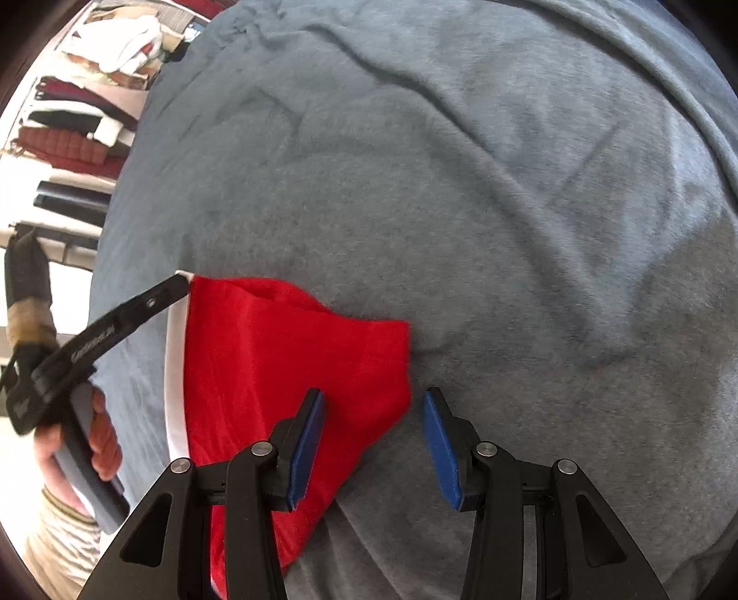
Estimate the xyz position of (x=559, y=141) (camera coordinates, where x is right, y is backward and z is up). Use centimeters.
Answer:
(6.4, -6.9, 6.0)

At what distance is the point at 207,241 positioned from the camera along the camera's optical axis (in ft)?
0.587

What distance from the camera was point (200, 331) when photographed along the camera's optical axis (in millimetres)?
167

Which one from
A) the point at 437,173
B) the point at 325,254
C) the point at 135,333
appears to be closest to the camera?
the point at 437,173

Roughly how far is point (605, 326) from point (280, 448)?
102 millimetres

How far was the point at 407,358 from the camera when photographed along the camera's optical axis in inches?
3.87

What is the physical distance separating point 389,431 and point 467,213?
0.084 meters

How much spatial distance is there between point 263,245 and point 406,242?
3.28 inches

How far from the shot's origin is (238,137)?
184 mm

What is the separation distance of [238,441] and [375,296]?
0.119m

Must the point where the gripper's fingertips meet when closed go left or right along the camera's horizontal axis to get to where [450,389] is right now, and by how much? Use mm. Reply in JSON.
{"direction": "right", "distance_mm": 24}

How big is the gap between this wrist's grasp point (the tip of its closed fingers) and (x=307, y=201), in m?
0.098

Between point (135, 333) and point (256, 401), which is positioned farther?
point (135, 333)

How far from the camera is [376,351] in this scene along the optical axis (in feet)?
0.345

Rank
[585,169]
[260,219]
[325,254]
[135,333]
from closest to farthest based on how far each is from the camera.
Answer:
1. [585,169]
2. [325,254]
3. [260,219]
4. [135,333]

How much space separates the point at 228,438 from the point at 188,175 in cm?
26.2

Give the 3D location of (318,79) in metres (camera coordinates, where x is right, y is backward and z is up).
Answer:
(-0.036, -0.138, 0.156)

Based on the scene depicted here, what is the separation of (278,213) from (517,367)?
132 mm

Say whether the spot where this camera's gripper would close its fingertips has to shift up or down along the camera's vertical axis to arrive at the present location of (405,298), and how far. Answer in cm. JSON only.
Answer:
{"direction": "up", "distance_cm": 4.3}

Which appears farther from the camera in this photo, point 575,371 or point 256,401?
point 256,401

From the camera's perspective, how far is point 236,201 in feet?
0.543

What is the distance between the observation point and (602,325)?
63 mm

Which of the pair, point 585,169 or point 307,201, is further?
point 307,201

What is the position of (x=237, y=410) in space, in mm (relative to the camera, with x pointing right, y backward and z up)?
(-77, -145, -54)

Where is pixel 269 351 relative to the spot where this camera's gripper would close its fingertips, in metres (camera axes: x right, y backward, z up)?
(-0.050, -0.001, 0.020)

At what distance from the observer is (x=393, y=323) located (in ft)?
0.331

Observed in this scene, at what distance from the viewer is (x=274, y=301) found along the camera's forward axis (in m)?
0.131
